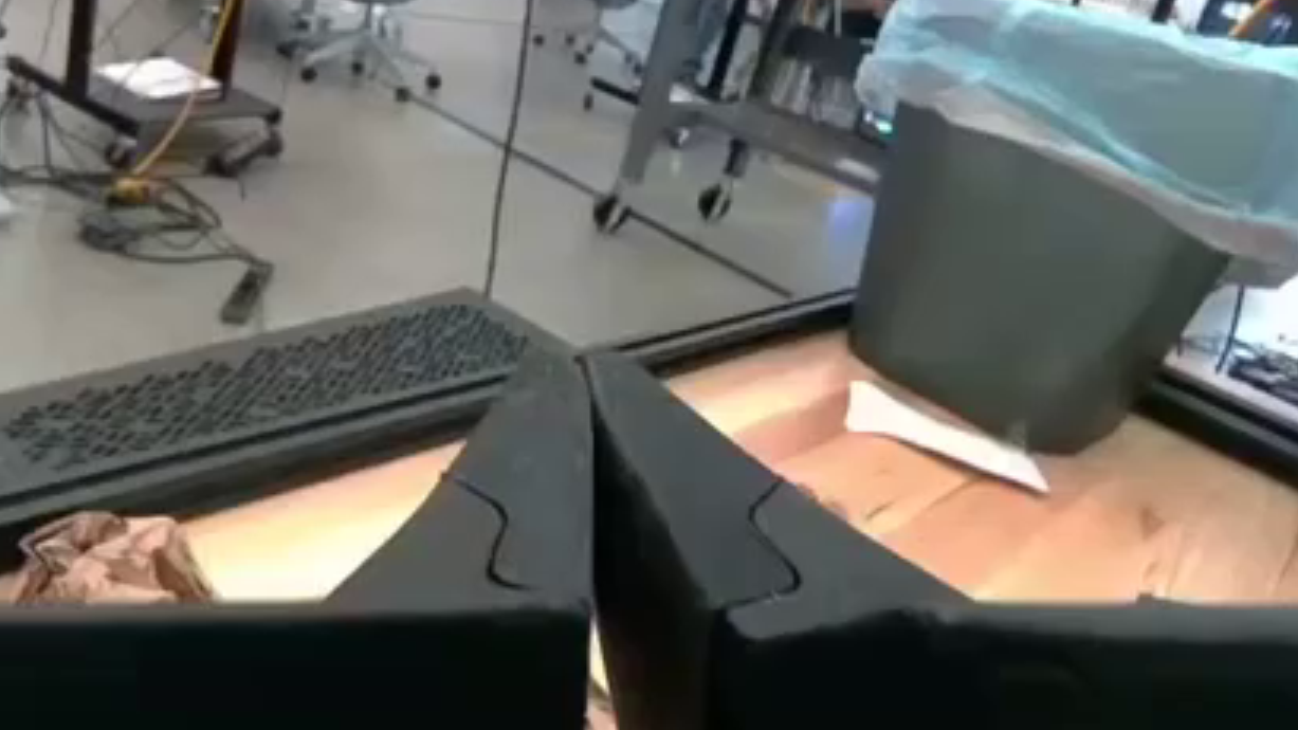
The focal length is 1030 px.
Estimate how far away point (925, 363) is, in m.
0.62
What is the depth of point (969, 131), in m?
0.56
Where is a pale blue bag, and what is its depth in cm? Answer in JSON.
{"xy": [1207, 122], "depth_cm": 46.5}
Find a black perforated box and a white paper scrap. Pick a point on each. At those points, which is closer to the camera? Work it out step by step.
Black perforated box: pixel (255, 395), depth ≈ 82.2 cm
White paper scrap: pixel (883, 417), depth ≈ 58.6 cm
Depths: 58.6 < 82.2
Closer to the camera: white paper scrap
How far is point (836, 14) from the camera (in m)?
3.54
